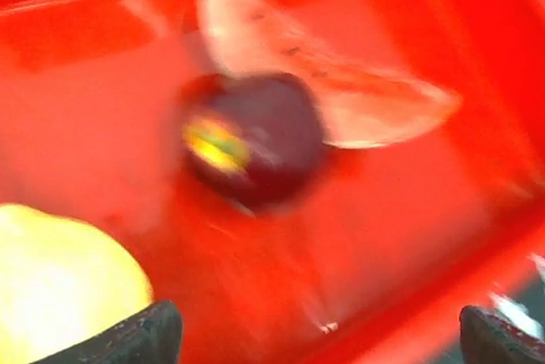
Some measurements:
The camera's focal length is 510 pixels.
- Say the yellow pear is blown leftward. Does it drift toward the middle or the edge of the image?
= the edge
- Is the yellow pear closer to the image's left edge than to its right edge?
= yes
